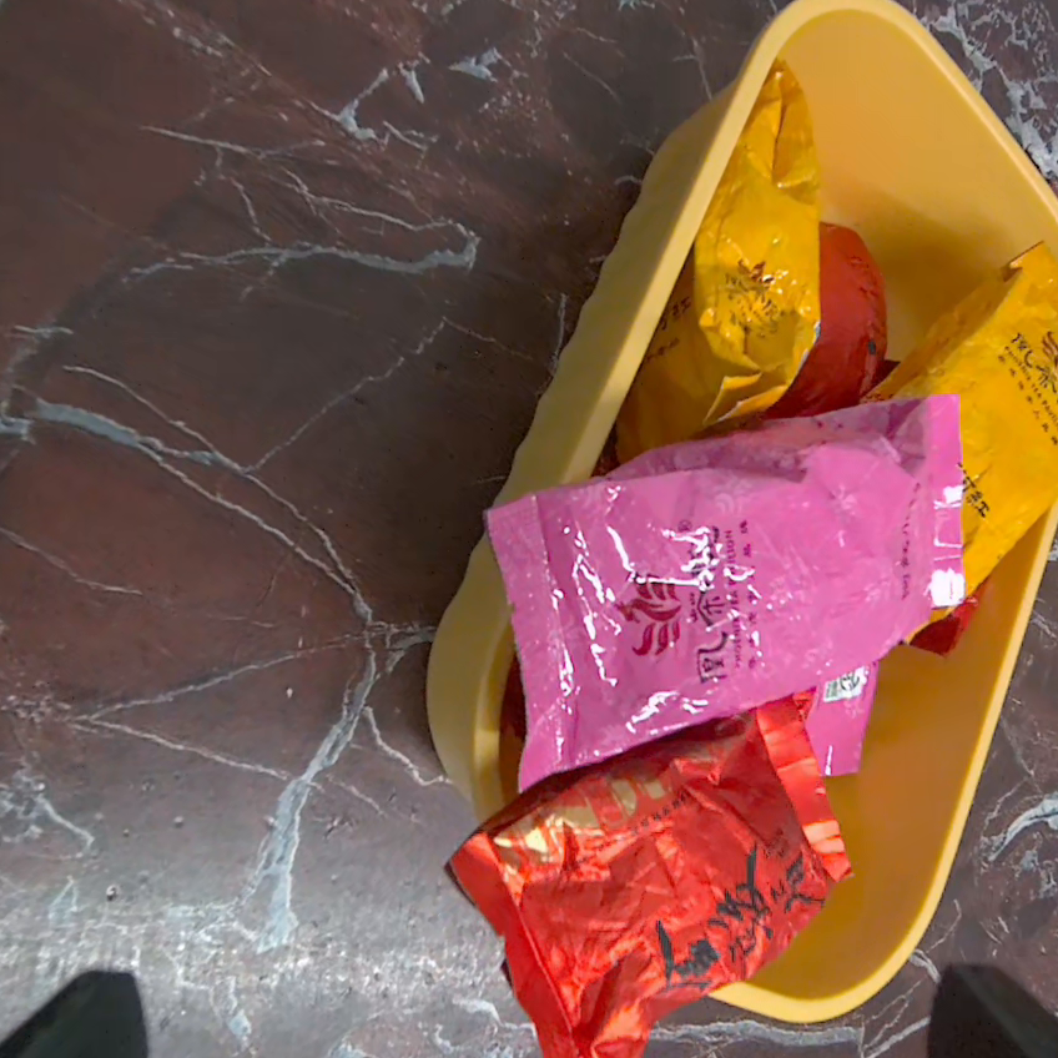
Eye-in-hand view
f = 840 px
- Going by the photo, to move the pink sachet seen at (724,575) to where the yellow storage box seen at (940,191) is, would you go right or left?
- right
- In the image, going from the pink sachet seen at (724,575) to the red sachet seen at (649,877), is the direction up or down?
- down
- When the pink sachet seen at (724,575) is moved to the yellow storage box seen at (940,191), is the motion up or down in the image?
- up
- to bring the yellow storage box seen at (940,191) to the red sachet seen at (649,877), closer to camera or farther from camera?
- closer
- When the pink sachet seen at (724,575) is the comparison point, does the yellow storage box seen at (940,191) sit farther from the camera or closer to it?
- farther
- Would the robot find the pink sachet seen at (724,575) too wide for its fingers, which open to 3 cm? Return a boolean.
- true
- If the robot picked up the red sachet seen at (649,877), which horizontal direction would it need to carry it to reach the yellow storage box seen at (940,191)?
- right
